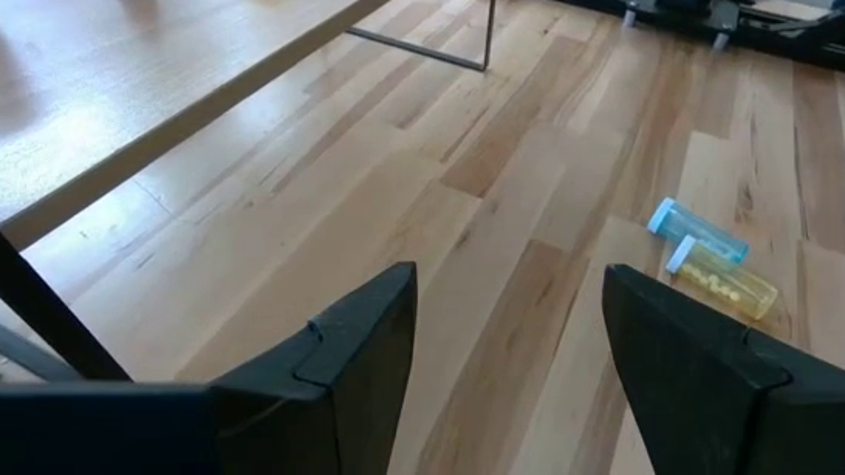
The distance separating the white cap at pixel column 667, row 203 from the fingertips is 27 centimeters.
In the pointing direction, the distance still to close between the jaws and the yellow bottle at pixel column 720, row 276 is 19 centimeters.
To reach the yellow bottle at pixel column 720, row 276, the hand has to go right.
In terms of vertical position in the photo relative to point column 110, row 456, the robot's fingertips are further up.
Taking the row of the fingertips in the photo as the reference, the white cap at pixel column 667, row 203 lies above it.
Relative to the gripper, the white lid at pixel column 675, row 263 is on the right.
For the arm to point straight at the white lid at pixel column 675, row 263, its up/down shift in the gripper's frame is 9 centimeters down.
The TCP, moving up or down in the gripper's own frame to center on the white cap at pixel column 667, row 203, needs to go 7 centimeters down.
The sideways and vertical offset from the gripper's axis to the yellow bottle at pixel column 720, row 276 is 15 centimeters to the right and 10 centimeters down.
